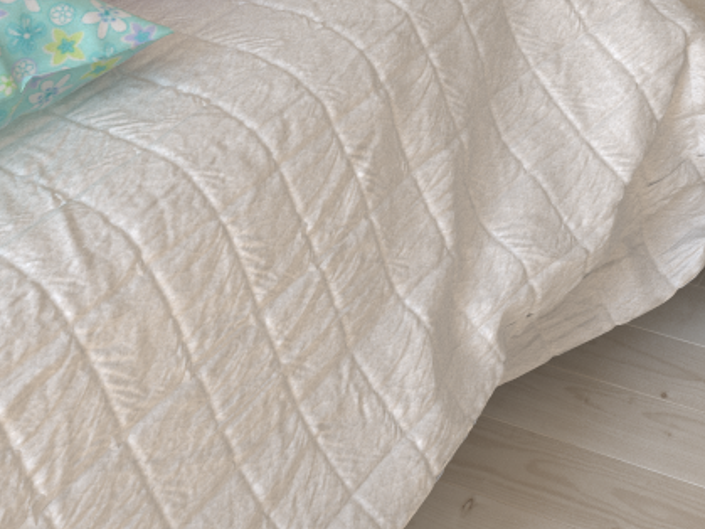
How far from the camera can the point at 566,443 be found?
1.56m

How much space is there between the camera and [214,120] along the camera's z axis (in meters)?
1.12

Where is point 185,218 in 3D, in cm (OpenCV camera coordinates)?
(-12, -3, 105)

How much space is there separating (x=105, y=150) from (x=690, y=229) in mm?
755

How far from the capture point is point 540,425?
159 cm

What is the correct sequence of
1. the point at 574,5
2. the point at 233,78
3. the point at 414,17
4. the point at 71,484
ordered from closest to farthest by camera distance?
the point at 71,484, the point at 233,78, the point at 414,17, the point at 574,5

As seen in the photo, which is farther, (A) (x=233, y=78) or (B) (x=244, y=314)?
(A) (x=233, y=78)

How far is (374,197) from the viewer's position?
1.22 meters

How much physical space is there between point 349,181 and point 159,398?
10.8 inches

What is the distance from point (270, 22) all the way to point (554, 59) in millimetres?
346

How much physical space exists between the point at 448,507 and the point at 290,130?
1.64ft

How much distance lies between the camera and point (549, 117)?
4.74 feet

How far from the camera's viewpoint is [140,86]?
3.79 feet

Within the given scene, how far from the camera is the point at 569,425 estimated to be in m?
1.59

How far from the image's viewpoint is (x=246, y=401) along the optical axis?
1.08 metres

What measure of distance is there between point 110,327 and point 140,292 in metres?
0.04

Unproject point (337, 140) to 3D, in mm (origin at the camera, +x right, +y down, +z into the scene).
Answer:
(-12, -100, 1195)

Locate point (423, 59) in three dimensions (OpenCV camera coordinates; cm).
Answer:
(6, -18, 130)

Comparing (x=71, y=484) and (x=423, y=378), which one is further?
(x=423, y=378)

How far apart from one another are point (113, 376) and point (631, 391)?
31.5 inches

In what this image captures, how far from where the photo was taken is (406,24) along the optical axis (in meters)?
1.29

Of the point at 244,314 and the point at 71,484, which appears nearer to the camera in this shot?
the point at 71,484

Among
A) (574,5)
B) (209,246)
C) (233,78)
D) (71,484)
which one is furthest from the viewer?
(574,5)
